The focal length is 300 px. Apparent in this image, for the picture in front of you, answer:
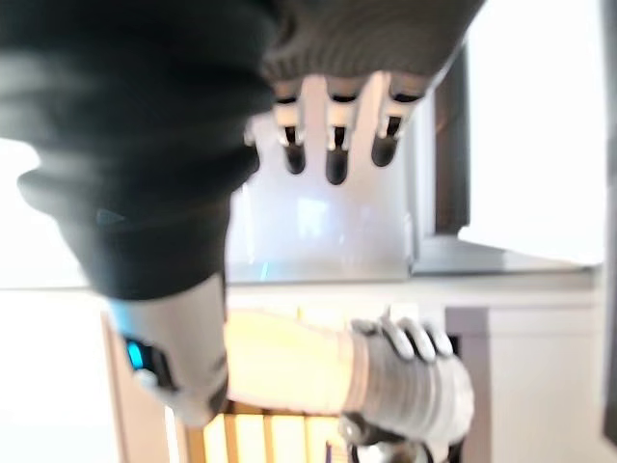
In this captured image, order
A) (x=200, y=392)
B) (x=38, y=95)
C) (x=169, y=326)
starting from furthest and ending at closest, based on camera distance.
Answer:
(x=200, y=392), (x=169, y=326), (x=38, y=95)

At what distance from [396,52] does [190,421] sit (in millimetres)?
137

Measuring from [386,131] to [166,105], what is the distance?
128 mm

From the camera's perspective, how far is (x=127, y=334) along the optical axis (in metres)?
0.080

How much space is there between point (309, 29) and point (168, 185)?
1.88 inches

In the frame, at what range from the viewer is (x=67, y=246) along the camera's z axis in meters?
0.065

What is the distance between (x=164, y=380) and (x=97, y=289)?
3.4 centimetres

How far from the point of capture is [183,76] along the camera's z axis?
0.052m

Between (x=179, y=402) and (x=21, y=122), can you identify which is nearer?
(x=21, y=122)

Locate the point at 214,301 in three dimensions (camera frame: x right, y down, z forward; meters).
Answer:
(-0.021, 0.014, 0.078)

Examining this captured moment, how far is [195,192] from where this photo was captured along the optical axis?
2.41 inches

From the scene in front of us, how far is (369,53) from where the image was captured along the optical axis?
0.262 ft

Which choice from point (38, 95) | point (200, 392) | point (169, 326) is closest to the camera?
point (38, 95)

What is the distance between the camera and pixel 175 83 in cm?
5.1

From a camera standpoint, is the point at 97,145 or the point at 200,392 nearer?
the point at 97,145

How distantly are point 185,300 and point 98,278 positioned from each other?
19 mm

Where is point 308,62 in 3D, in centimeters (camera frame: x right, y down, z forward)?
(0.3, -5.1, 8.4)

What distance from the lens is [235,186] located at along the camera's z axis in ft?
0.225

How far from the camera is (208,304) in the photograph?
0.251 feet

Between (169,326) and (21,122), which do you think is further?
(169,326)

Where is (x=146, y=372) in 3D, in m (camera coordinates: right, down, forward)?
(-0.043, 0.037, 0.089)

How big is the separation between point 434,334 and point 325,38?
0.211m

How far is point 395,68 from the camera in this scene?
0.088 meters
